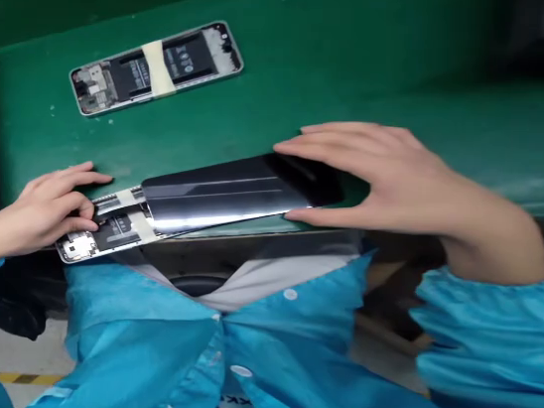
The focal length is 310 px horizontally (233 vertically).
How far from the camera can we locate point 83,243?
0.279 metres

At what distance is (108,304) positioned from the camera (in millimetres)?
446

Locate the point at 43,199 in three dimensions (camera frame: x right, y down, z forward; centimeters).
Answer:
(-18.4, -1.2, 22.9)

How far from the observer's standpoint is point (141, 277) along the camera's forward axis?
0.471m

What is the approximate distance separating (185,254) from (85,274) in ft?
1.713

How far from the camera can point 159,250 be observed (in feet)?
3.157

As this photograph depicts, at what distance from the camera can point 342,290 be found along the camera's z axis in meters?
0.568

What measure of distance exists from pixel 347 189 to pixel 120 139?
0.221 metres

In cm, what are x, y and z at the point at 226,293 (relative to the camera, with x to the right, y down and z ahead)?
(-5.8, 19.3, 53.2)

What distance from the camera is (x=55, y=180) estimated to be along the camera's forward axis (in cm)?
25.1

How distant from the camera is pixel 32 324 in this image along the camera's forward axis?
0.408 metres

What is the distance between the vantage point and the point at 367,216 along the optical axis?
315 millimetres

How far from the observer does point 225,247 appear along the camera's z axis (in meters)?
1.022

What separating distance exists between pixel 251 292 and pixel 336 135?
0.325 m

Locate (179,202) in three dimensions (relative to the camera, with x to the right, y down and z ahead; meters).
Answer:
(-0.342, -0.018, 1.347)

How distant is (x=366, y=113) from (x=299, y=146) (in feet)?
0.282
